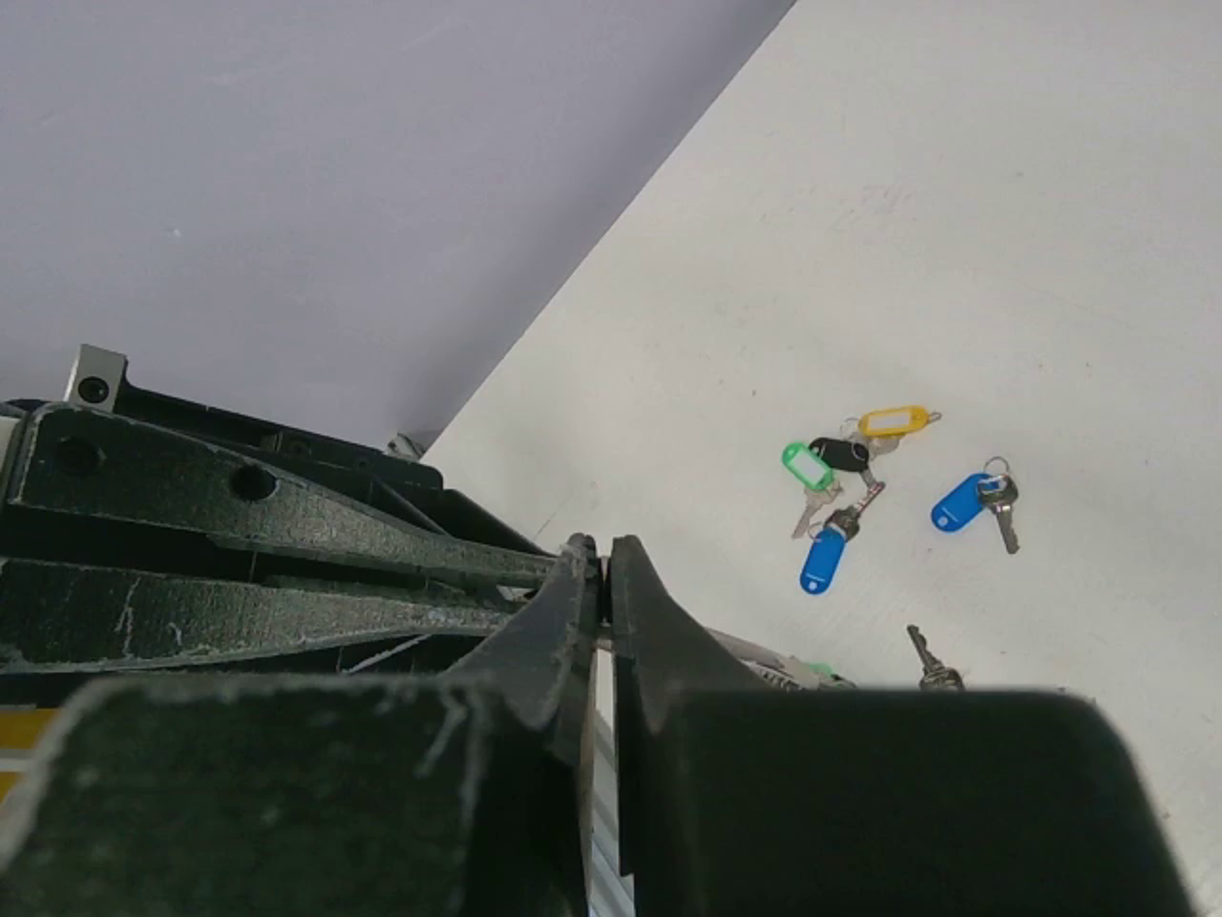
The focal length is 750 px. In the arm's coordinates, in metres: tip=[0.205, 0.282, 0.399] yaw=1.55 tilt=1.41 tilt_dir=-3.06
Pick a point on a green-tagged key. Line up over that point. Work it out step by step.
Green-tagged key: at (799, 459)
Spot straight below the gripper: (965, 756)
Offset right in the picture: about -0.074 m
Offset up in the picture: about 0.218 m
Picture right, in the arm's axes = (cos(yaw), sin(yaw)) = (cos(1.55), sin(1.55)) = (0.021, 1.000)
Picture up, in the arm's axes = (-sin(yaw), cos(yaw)) = (-1.000, 0.021)
Move = offset right * picture right + offset up * picture up = -0.074 * (0.021, 1.000) + 0.218 * (-1.000, 0.021) = (-0.220, -0.069) m
Target = tip + move = (0.205, 0.282) + (-0.220, -0.069) = (-0.015, 0.213) m
Length of the move = sqrt((-0.220)^2 + (-0.069)^2) = 0.231 m
Already lined up (within 0.02 m)? 0.231 >= 0.02, so no
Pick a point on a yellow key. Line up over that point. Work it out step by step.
Yellow key: at (892, 421)
Spot straight below the gripper: (965, 756)
Offset right in the picture: about -0.001 m
Offset up in the picture: about 0.228 m
Picture right, in the arm's axes = (cos(yaw), sin(yaw)) = (cos(1.55), sin(1.55)) = (0.021, 1.000)
Picture up, in the arm's axes = (-sin(yaw), cos(yaw)) = (-1.000, 0.021)
Move = offset right * picture right + offset up * picture up = -0.001 * (0.021, 1.000) + 0.228 * (-1.000, 0.021) = (-0.228, 0.004) m
Target = tip + move = (0.205, 0.282) + (-0.228, 0.004) = (-0.023, 0.286) m
Length of the move = sqrt((-0.228)^2 + 0.004^2) = 0.228 m
Already lined up (within 0.02 m)? 0.228 >= 0.02, so no
